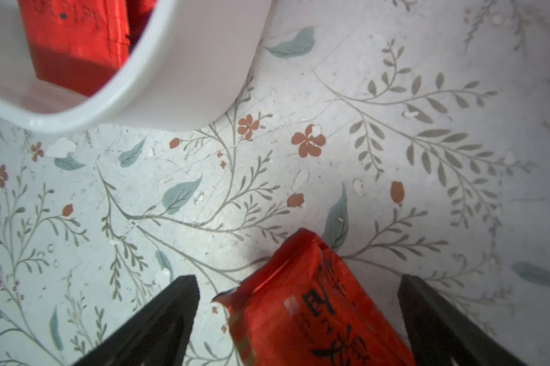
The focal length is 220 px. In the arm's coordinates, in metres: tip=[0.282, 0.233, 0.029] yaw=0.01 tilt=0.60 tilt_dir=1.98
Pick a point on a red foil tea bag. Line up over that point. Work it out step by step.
Red foil tea bag: pixel (74, 16)
Spot straight below the gripper: (309, 274)
Error right in the picture ≈ -0.119 m
Error up in the picture ≈ 0.124 m
Picture right, in the arm's axes = (cos(yaw), sin(yaw)) = (cos(0.01), sin(0.01)) = (1.000, 0.010)
Picture up, in the arm's axes = (-sin(yaw), cos(yaw)) = (-0.010, 1.000)
Move = error right × picture right + error up × picture up = -0.119 × (1.000, 0.010) + 0.124 × (-0.010, 1.000) = (-0.120, 0.123) m
Target = tip + move = (0.282, 0.233) + (-0.120, 0.123) = (0.162, 0.356) m
Length of the move = √((-0.120)² + 0.123²) = 0.172 m
Lined up to begin with (within 0.02 m)? 0.172 ≥ 0.02, so no
